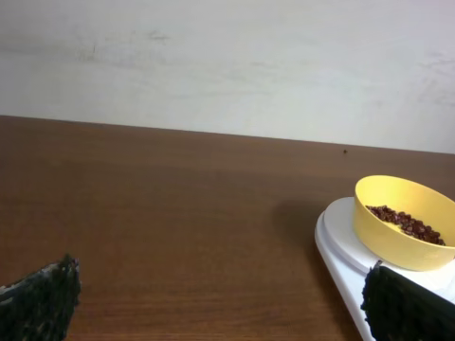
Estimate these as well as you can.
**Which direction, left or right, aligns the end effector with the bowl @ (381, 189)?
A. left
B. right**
B

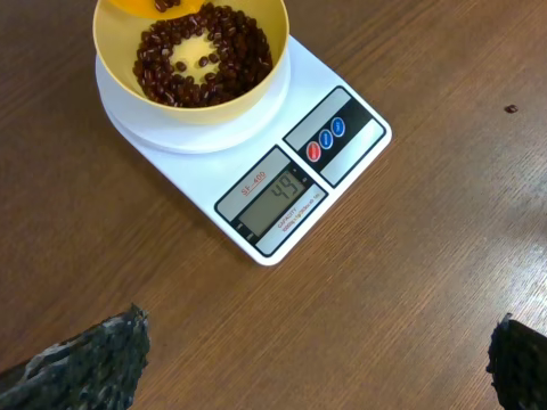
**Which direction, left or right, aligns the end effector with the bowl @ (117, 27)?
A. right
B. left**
B

